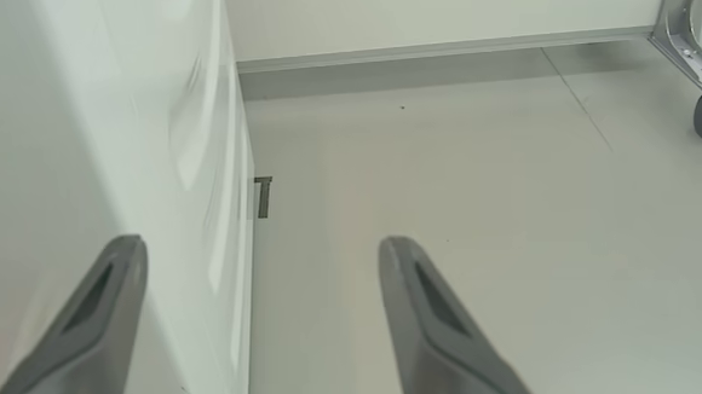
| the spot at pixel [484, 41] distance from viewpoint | 893 millimetres. |
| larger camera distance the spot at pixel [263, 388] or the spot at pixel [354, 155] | The spot at pixel [354, 155]. |
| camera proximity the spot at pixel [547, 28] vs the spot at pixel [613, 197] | The spot at pixel [613, 197]. |
